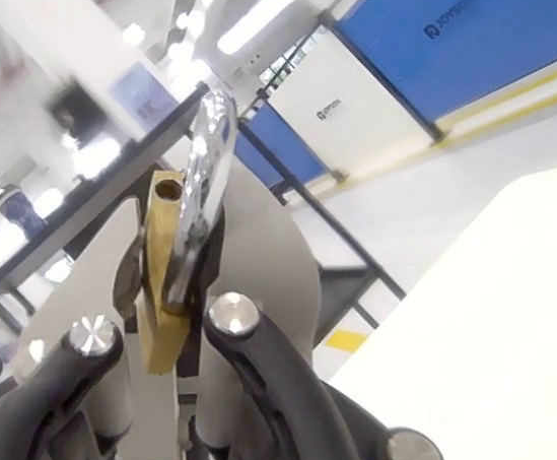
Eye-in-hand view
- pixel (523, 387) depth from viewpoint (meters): 0.41
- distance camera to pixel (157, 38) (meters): 6.26
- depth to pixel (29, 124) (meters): 5.49
